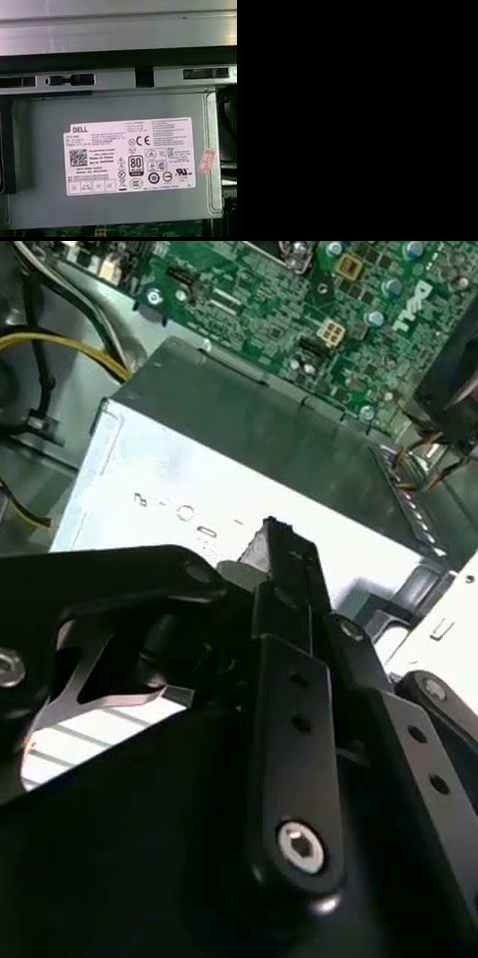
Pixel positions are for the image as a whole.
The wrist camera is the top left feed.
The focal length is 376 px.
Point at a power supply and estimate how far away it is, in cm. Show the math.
Location: (119, 167)
Edges: (16, 163), (207, 153)
Apparent size = √((207 - 16)² + (163 - 153)²) = 191 px
Real size ≈ 11.4 cm
Depth = focal length × real size / apparent size = 376 × 11.4 / 191 = 22.4 cm
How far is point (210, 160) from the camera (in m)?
0.225
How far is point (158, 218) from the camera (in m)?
0.224
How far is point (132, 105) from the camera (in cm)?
22.4
